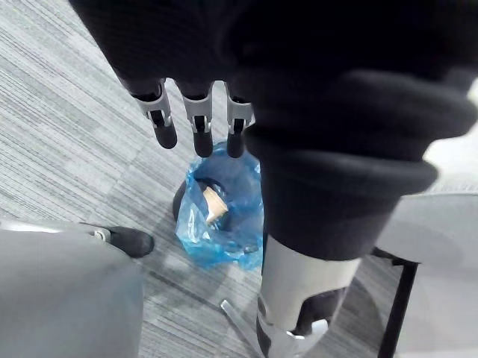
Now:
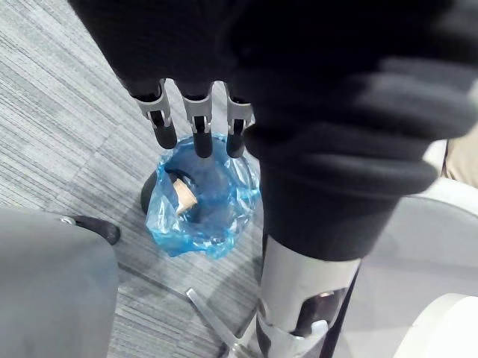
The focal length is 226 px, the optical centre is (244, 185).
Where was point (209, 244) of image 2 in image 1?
[241, 253]
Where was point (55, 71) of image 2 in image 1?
[92, 91]
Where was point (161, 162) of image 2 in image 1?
[190, 170]
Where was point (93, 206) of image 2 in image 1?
[129, 217]
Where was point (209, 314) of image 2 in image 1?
[245, 327]
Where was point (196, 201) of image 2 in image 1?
[226, 209]
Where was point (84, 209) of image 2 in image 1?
[120, 220]
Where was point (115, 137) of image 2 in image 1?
[147, 150]
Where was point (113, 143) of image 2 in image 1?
[145, 155]
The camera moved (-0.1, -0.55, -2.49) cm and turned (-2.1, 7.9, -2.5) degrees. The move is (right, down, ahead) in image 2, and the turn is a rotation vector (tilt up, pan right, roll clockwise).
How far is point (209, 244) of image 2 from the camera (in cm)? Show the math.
Same point in image 1: (241, 253)
Lens distortion: small
Without the rotation = (241, 253) rotated by (2.1, -7.9, 2.5) degrees = (207, 244)
Parallax in x = 207 - 209 = -2 px, too small to triangulate
Depth ≈ 41.2 cm
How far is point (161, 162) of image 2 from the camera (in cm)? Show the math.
Same point in image 1: (190, 170)
Lens distortion: small
Without the rotation = (190, 170) rotated by (2.1, -7.9, 2.5) degrees = (156, 158)
Parallax in x = 156 - 161 = -5 px, too small to triangulate
Depth ≈ 38.0 cm
